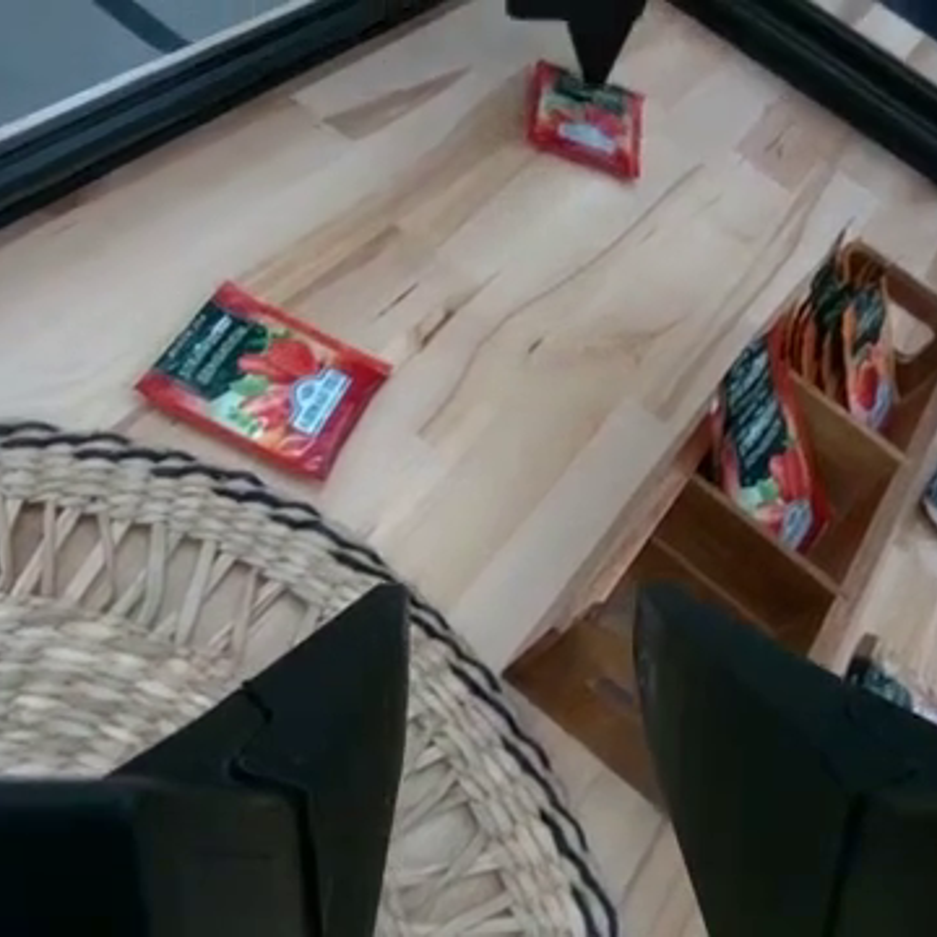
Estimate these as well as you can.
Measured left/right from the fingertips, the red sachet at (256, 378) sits 3.3 in to the left.
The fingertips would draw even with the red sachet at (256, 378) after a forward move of 8.3 in.
